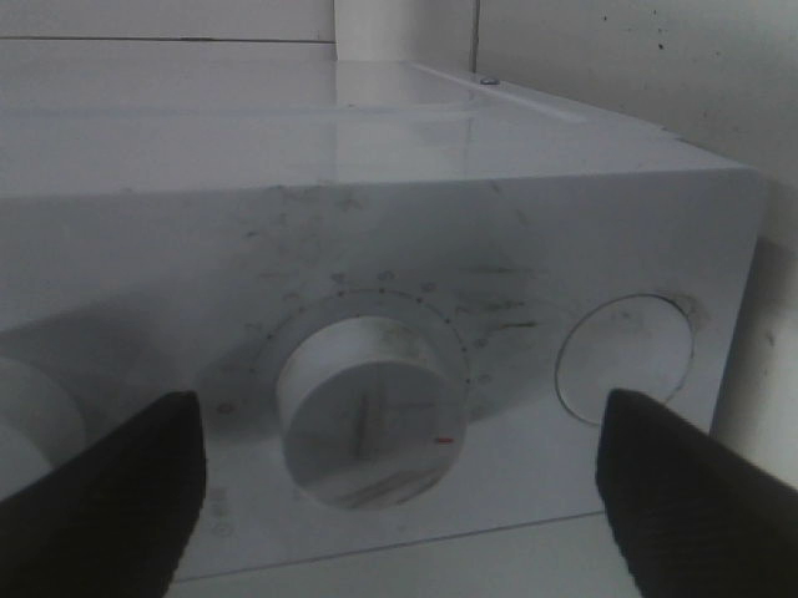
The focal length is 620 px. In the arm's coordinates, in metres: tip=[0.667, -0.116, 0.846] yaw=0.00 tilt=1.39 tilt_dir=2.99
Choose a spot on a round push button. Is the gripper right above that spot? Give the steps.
Round push button: pixel (624, 355)
Where the gripper would land: (399, 435)
Error right in the picture ≈ -0.017 m (as if seen from straight overhead; perspective puts the point's pixel right of the landing spot)
Error up in the picture ≈ 0.007 m
Picture right, in the arm's axes = (cos(yaw), sin(yaw)) = (cos(0.00), sin(0.00)) = (1.000, 0.000)
Picture up, in the arm's axes = (-sin(yaw), cos(yaw)) = (0.000, 1.000)
Move = error right × picture right + error up × picture up = -0.017 × (1.000, 0.000) + 0.007 × (0.000, 1.000) = (-0.017, 0.007) m
Goal = tip + move = (0.667, -0.116) + (-0.017, 0.007) = (0.650, -0.109) m
Length of the move = √((-0.017)² + 0.007²) = 0.018 m
Lined up (within 0.02 m)? 0.018 < 0.02, so yes
